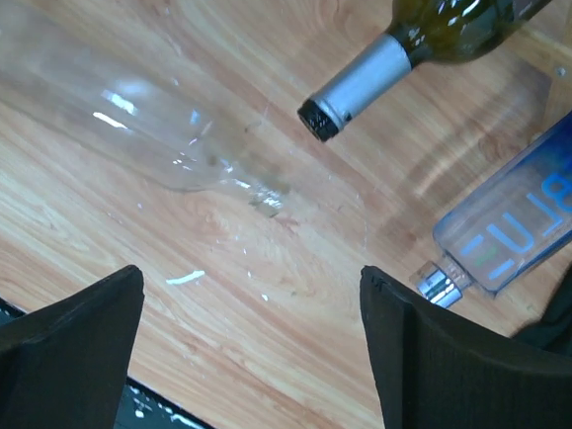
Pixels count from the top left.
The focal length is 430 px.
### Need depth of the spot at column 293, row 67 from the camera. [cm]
33.3 cm.

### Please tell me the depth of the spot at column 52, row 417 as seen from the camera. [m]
0.084 m.

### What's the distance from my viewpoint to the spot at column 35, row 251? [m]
0.345 m.

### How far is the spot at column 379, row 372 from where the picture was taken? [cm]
12.3 cm.

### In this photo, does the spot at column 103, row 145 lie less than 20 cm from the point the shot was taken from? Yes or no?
No.

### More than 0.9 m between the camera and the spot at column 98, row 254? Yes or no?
No.

